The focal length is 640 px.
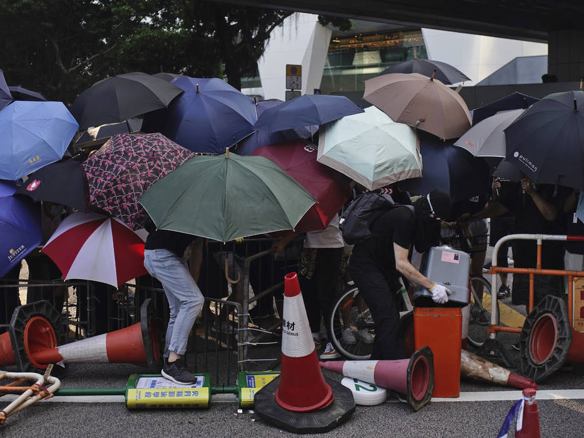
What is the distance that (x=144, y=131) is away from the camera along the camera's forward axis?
23.9 feet

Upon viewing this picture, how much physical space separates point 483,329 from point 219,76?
67.3ft

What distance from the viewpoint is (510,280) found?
961cm

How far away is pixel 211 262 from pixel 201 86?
2134mm

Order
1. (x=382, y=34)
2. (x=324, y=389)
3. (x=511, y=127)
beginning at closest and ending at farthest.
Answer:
(x=324, y=389) → (x=511, y=127) → (x=382, y=34)

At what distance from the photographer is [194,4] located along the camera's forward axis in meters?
19.9

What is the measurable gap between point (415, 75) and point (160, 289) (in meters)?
3.70

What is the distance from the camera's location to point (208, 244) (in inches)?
261

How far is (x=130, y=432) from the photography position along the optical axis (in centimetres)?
455

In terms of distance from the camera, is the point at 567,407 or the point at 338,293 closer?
the point at 567,407

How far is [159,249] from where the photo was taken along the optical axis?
203 inches

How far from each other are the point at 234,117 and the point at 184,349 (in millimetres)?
2785

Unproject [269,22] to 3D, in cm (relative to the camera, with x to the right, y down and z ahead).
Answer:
(-74, -644, 2102)

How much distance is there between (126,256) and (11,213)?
122 cm

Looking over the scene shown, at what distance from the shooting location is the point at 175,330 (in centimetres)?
522

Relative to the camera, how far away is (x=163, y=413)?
4877 millimetres

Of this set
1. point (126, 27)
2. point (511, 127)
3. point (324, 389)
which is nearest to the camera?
point (324, 389)

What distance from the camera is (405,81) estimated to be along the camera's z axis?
23.0 feet

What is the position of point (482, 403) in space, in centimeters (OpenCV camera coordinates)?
(149, 144, 499)

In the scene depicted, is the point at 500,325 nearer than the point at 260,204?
No

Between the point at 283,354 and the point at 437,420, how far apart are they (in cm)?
123

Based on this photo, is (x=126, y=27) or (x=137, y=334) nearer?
(x=137, y=334)

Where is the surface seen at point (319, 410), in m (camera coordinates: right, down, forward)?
(0.20, 1.39, 4.66)
